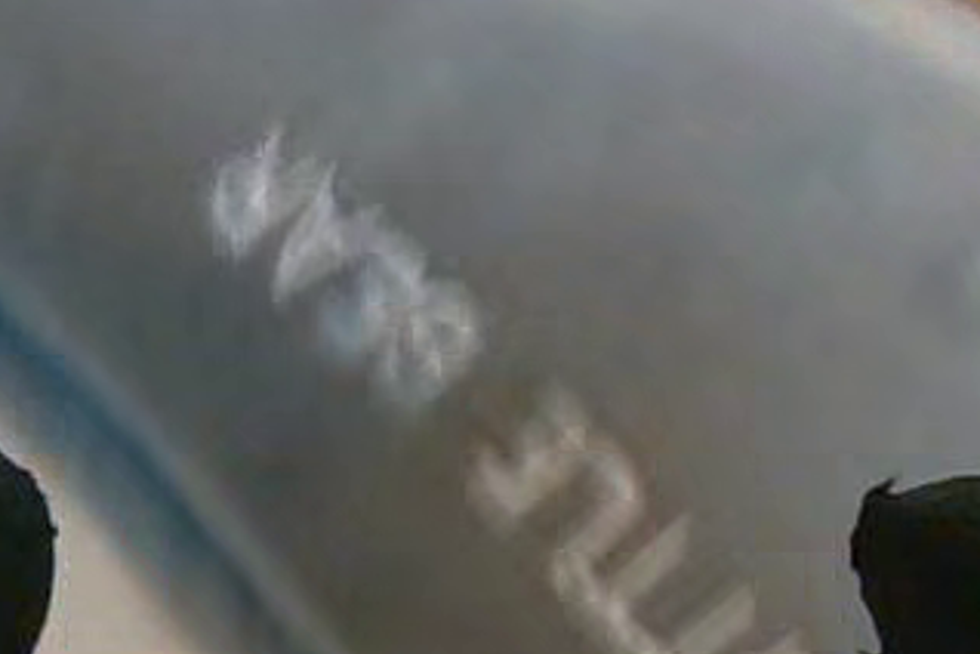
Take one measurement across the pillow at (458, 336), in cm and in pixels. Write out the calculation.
Physical span ~ 18.5 cm
Opposite edges: (228, 545), (822, 7)
Apparent span = sqrt((822 - 228)**2 + (545 - 7)**2) = 801 px
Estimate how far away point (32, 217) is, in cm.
28.7
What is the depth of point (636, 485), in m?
0.213
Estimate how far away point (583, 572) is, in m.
0.211
